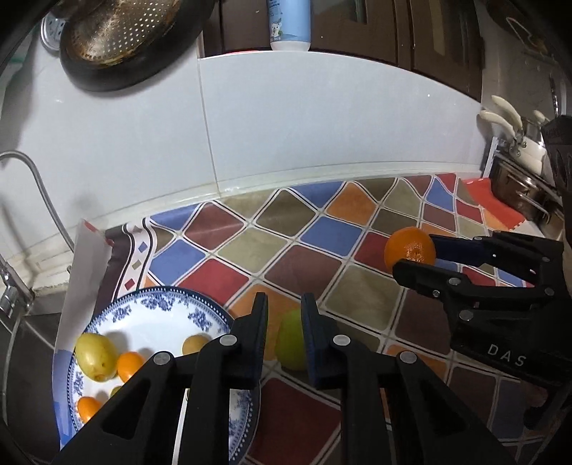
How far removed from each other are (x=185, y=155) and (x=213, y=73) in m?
0.121

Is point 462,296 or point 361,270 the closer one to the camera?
point 462,296

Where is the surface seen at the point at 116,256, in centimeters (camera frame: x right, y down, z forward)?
(-26.4, 2.0, 27.4)

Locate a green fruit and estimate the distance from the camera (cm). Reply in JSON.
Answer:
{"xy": [291, 340], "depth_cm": 13.9}

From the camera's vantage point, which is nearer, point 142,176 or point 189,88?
point 189,88

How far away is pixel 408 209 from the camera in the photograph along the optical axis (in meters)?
0.339

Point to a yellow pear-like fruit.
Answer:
(95, 356)

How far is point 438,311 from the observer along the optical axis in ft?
0.616

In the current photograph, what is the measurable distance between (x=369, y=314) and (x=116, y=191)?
0.380 m

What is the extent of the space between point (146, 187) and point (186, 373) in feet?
0.989

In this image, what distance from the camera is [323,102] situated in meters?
0.269

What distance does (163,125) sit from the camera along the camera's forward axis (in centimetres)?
23.0

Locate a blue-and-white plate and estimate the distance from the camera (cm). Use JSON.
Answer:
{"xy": [172, 322], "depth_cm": 19.1}

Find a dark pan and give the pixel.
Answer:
[125,39]

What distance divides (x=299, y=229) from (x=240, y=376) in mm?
257

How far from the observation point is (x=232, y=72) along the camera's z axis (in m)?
0.213

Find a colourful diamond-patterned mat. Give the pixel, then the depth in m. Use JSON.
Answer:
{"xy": [322, 243], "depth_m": 0.283}

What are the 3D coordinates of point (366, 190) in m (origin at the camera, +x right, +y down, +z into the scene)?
(0.137, -0.087, 0.337)

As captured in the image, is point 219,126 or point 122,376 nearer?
point 122,376

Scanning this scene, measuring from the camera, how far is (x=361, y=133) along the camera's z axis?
0.313 meters

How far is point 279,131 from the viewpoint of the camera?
11.17 inches

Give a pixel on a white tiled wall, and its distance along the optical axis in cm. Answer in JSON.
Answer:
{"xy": [286, 125], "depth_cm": 28.1}

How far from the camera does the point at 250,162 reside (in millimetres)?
303
